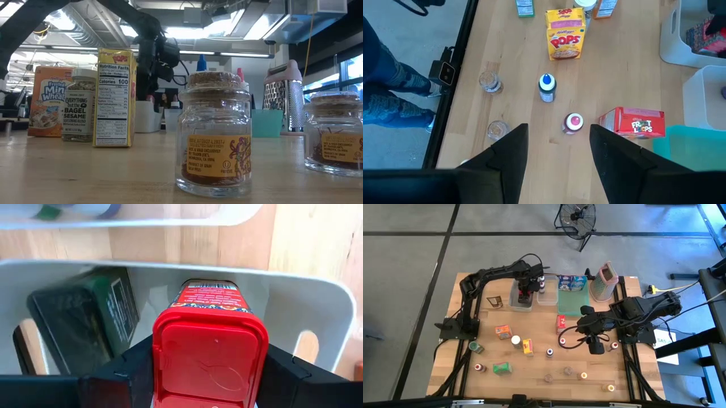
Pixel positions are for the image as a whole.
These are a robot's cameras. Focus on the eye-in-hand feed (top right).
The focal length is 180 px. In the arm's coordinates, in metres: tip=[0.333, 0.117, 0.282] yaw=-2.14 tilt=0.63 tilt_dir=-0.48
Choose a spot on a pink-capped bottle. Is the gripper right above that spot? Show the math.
Pink-capped bottle: at (574, 123)
Where the gripper would land: (557, 146)
Error right in the image: about 0.027 m
Error up in the image: about 0.035 m
Image right, in the arm's axes = (cos(yaw), sin(yaw)) = (cos(-2.14), sin(-2.14)) = (-0.539, -0.842)
Image up, in the arm's axes = (-sin(yaw), cos(yaw)) = (0.842, -0.539)
Move = error right * image right + error up * image up = 0.027 * (-0.539, -0.842) + 0.035 * (0.842, -0.539) = (0.015, -0.042) m
Goal = tip + move = (0.333, 0.117) + (0.015, -0.042) = (0.348, 0.075) m
Distance to move = sqrt(0.015^2 + (-0.042)^2) = 0.045 m
Lined up (within 0.02 m)? 0.045 >= 0.02, so no
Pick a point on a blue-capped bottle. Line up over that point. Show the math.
Blue-capped bottle: at (546, 88)
Where the gripper would land: (557, 146)
Error right in the image: about -0.017 m
Error up in the image: about 0.099 m
Image right, in the arm's axes = (cos(yaw), sin(yaw)) = (cos(-2.14), sin(-2.14)) = (-0.539, -0.842)
Image up, in the arm's axes = (-sin(yaw), cos(yaw)) = (0.842, -0.539)
Move = error right * image right + error up * image up = -0.017 * (-0.539, -0.842) + 0.099 * (0.842, -0.539) = (0.093, -0.039) m
Goal = tip + move = (0.333, 0.117) + (0.093, -0.039) = (0.426, 0.078) m
Distance to move = sqrt(0.093^2 + (-0.039)^2) = 0.101 m
Lined up before moving (within 0.02 m)? 0.101 >= 0.02, so no
